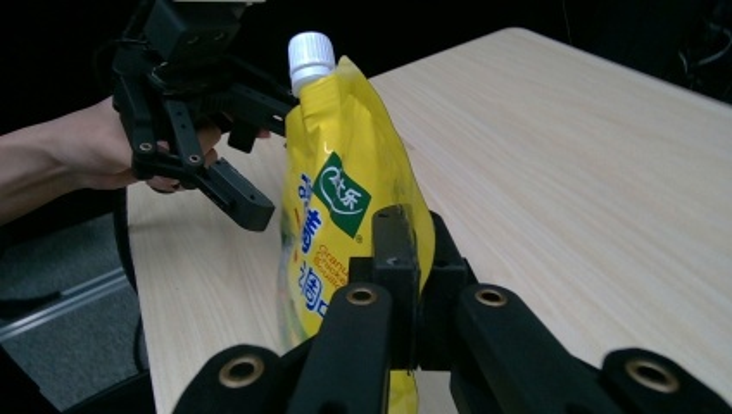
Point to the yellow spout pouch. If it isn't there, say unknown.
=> <346, 214>
